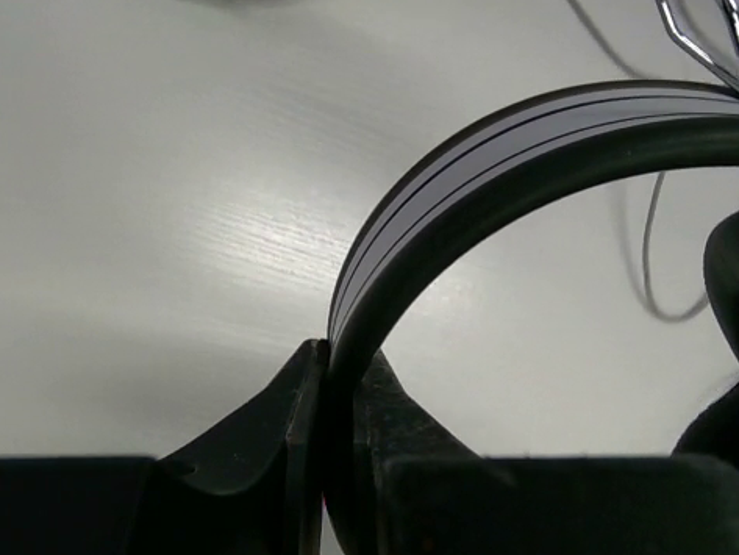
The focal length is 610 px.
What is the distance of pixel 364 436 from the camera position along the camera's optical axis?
86 mm

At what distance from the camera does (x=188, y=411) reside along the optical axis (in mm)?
298

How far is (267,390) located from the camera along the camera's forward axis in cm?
10.8

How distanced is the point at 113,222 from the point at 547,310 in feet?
0.856

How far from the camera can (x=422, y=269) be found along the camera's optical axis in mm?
102

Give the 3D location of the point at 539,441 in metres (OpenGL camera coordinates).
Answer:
(0.106, -0.102, -0.378)

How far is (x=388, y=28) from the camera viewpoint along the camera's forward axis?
1.204 feet

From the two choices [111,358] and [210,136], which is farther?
[210,136]

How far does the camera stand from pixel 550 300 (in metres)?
0.393

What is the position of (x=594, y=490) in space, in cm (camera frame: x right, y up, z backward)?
(1.2, -1.1, -3.2)

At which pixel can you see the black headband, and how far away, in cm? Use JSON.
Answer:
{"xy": [486, 169], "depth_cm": 10.3}

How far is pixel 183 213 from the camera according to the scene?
1.008ft

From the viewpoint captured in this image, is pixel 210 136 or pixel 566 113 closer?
pixel 566 113

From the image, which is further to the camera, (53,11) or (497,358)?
(497,358)

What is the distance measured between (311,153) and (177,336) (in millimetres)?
122

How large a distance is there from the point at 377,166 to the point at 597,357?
19.3 cm

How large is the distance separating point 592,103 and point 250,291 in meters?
0.236

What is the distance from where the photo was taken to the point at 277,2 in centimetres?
34.1
